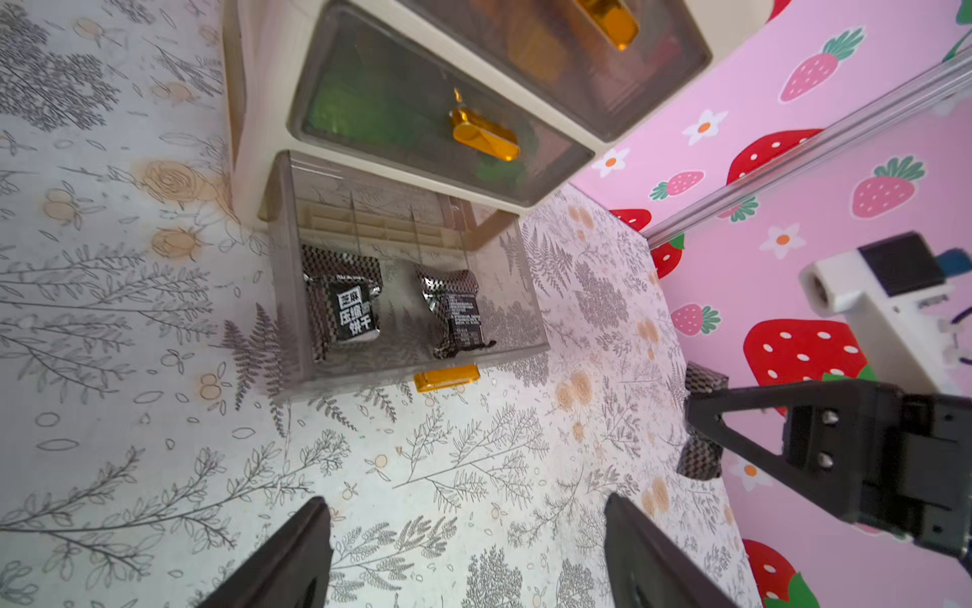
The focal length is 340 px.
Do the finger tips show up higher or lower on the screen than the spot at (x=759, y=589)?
Higher
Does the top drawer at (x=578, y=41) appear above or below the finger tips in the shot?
Above
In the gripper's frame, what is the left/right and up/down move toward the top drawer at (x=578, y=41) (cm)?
Right by 4.9 centimetres, up by 12.4 centimetres
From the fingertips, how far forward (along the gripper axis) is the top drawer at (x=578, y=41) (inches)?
5.3 inches
